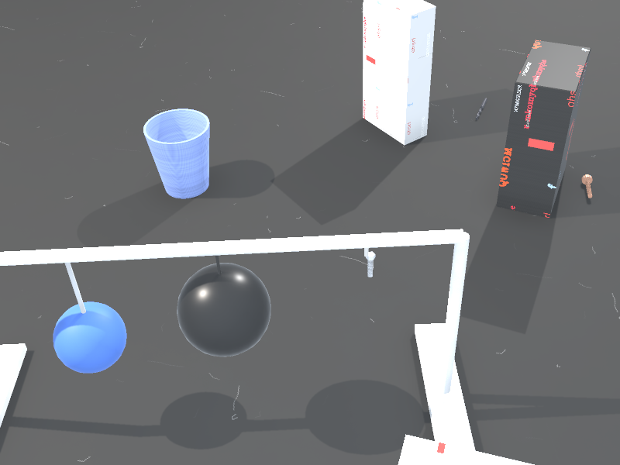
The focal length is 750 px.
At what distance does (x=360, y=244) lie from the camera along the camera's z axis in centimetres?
54.0

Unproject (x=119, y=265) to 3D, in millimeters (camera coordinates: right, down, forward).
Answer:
(-208, 36, 817)

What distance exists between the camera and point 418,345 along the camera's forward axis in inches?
27.69

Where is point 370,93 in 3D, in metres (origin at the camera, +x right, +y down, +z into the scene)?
(0.081, -0.184, 0.992)

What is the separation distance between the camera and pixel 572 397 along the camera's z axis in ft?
2.160

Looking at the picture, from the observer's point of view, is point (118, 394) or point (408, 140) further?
point (408, 140)

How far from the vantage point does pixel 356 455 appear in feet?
2.042

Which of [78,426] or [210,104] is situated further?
[210,104]

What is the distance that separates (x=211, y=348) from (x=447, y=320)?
0.188 meters

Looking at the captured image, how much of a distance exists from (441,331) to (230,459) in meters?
0.229

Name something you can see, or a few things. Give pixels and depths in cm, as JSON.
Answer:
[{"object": "ball", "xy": [89, 338], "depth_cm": 57.3}, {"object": "cup", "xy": [183, 156], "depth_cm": 85.8}, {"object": "box", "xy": [542, 126], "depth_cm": 78.4}]

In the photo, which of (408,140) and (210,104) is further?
(210,104)

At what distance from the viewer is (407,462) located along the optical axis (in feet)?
1.263

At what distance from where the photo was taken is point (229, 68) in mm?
1160

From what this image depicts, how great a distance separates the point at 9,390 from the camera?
0.680 metres

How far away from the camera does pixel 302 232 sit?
848 millimetres

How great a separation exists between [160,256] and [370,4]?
1.679 feet

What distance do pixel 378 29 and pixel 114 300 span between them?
1.493 feet
